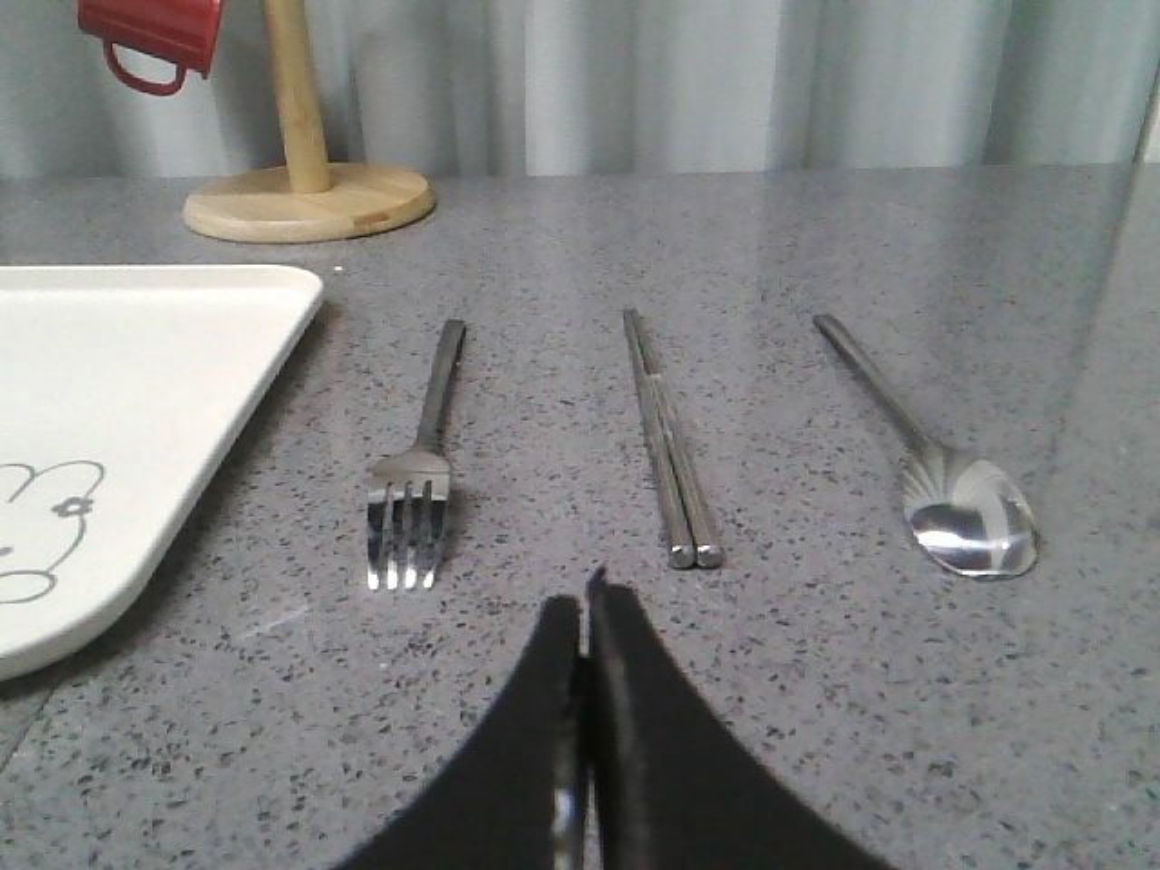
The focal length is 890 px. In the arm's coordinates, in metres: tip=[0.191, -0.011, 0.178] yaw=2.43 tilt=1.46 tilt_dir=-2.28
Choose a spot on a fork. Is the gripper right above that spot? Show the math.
Fork: pixel (408, 490)
Where the gripper would land: below the picture
Offset right in the picture: about -0.055 m
Offset up in the picture: about 0.136 m
Picture right, in the arm's axes = (cos(yaw), sin(yaw)) = (cos(2.43), sin(2.43)) = (-0.757, 0.653)
Picture up, in the arm's axes = (-sin(yaw), cos(yaw)) = (-0.653, -0.757)
Move = offset right * picture right + offset up * picture up = -0.055 * (-0.757, 0.653) + 0.136 * (-0.653, -0.757) = (-0.047, -0.139) m
Target = tip + move = (0.191, -0.011) + (-0.047, -0.139) = (0.144, -0.150) m
Length of the move = sqrt((-0.047)^2 + (-0.139)^2) = 0.147 m
Lined up (within 0.02 m)? 0.147 >= 0.02, so no
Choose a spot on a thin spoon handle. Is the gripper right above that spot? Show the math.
Thin spoon handle: pixel (831, 327)
Where the gripper would land: below the picture
Offset right in the picture: about 0.104 m
Offset up in the picture: about 0.276 m
Picture right, in the arm's axes = (cos(yaw), sin(yaw)) = (cos(2.43), sin(2.43)) = (-0.757, 0.653)
Picture up, in the arm's axes = (-sin(yaw), cos(yaw)) = (-0.653, -0.757)
Move = offset right * picture right + offset up * picture up = 0.104 * (-0.757, 0.653) + 0.276 * (-0.653, -0.757) = (-0.259, -0.141) m
Target = tip + move = (0.191, -0.011) + (-0.259, -0.141) = (-0.068, -0.152) m
Length of the move = sqrt((-0.259)^2 + (-0.141)^2) = 0.295 m
Lined up (within 0.02 m)? 0.295 >= 0.02, so no
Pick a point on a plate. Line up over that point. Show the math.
Plate: pixel (135, 367)
Where the gripper would land: below the picture
Offset right in the picture: about -0.183 m
Offset up in the picture: about 0.240 m
Picture right, in the arm's axes = (cos(yaw), sin(yaw)) = (cos(2.43), sin(2.43)) = (-0.757, 0.653)
Picture up, in the arm's axes = (-sin(yaw), cos(yaw)) = (-0.653, -0.757)
Move = offset right * picture right + offset up * picture up = -0.183 * (-0.757, 0.653) + 0.240 * (-0.653, -0.757) = (-0.018, -0.301) m
Target = tip + move = (0.191, -0.011) + (-0.018, -0.301) = (0.173, -0.312) m
Length of the move = sqrt((-0.018)^2 + (-0.301)^2) = 0.302 m
Lined up to begin with (within 0.02 m)? 0.302 >= 0.02, so no
